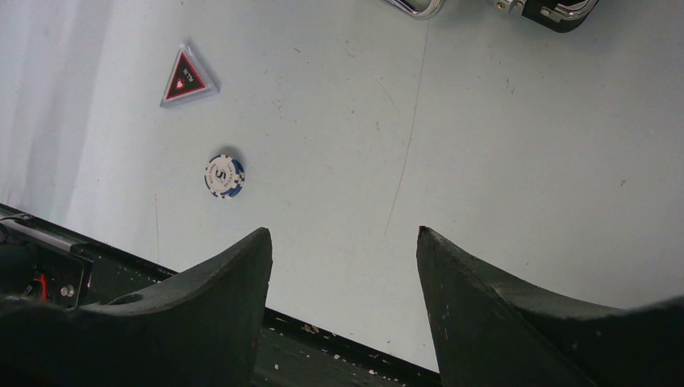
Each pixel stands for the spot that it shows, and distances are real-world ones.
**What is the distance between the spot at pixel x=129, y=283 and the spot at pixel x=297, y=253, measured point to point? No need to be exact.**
21cm

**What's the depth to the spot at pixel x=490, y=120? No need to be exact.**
27cm

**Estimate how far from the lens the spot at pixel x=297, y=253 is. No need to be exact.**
32cm

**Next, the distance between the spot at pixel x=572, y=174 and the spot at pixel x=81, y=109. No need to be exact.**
53cm

